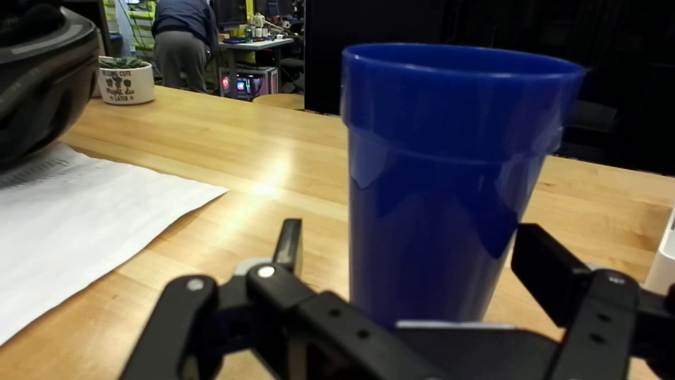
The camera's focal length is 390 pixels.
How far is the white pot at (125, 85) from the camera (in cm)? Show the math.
True size ~ 5.7 cm
Edges: (124, 69), (129, 104)
Size in pixels = sqrt((129 - 124)**2 + (104 - 69)**2) = 35 px
Depth = focal length * true size / size in pixels = 390 * 5.7 / 35 = 63.5 cm
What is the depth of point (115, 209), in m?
0.322
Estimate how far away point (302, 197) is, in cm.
36.8
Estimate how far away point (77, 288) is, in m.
0.236
